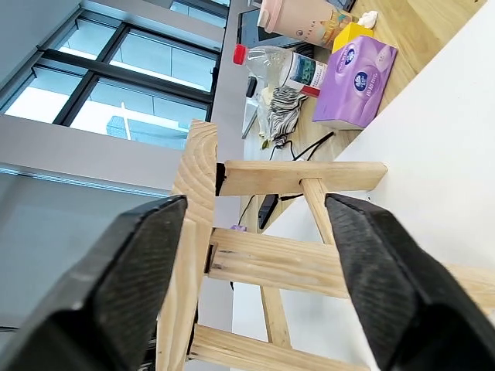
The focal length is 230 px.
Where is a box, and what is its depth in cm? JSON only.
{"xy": [358, 69], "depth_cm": 33.8}
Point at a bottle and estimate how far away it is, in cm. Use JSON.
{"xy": [279, 66], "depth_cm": 43.9}
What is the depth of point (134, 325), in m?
0.061
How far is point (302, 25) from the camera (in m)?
0.451
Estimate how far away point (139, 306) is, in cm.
6.4
